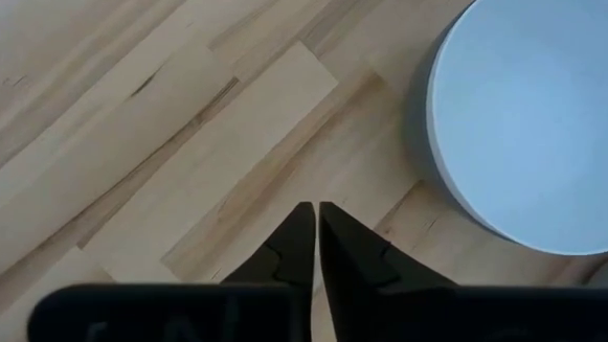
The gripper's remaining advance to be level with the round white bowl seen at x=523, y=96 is 10 cm.
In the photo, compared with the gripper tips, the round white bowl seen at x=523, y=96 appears higher.
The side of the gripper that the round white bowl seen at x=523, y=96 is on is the right.
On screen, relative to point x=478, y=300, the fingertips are higher.
